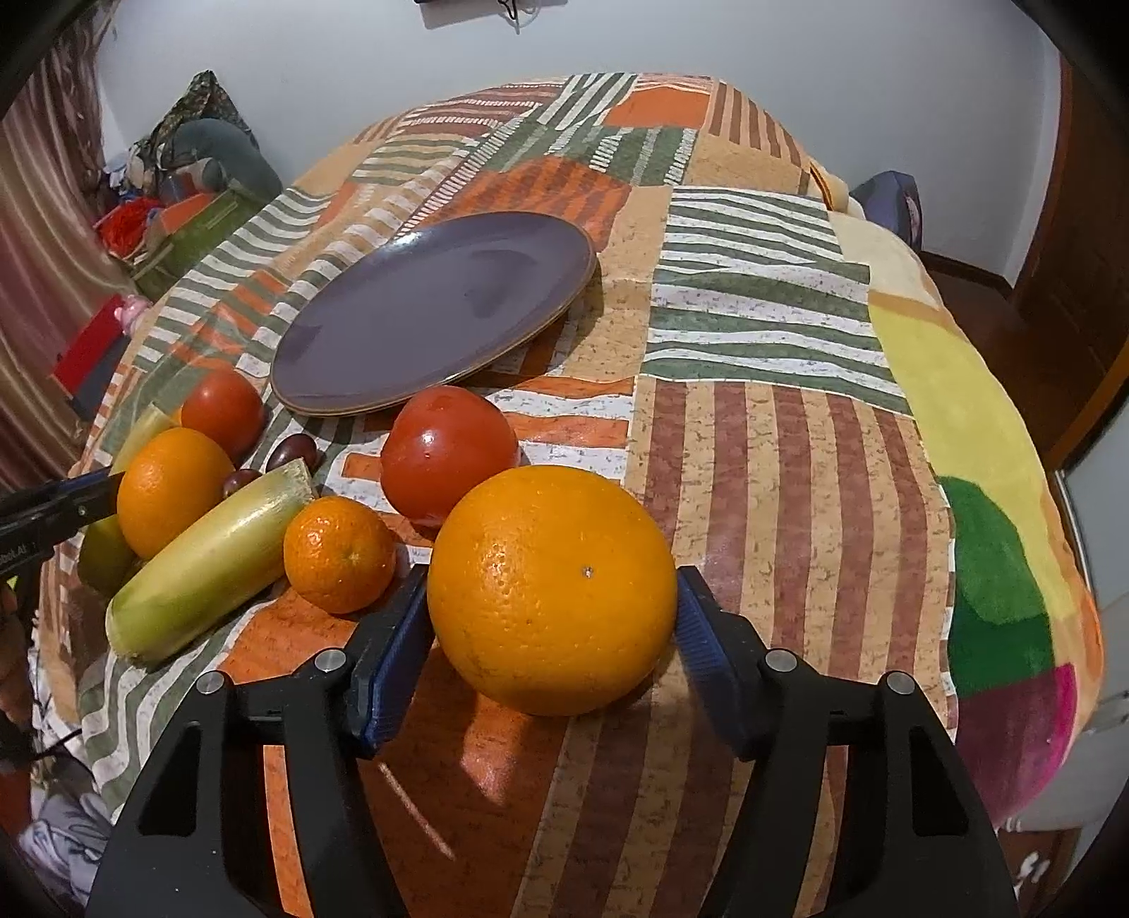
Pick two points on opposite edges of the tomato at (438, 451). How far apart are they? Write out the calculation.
Real size ≈ 4.4 cm
Edge pixels: (385, 495), (495, 406)
Size in the image = √((495 - 385)² + (495 - 406)²) = 141 px
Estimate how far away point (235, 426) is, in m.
0.18
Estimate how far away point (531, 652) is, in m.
0.08
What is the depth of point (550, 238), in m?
0.23
